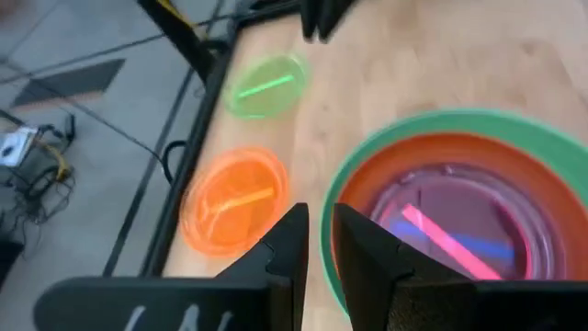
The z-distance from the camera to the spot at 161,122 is 2.19 m.
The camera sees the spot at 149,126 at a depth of 2.22 m.
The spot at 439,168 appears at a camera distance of 0.29 m.
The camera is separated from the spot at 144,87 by 2.55 m.
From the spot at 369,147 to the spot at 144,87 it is 2.71 m.
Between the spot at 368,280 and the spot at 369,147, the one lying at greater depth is the spot at 369,147.
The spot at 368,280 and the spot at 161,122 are 2.38 m apart.
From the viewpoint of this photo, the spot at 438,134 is 0.30 m away.
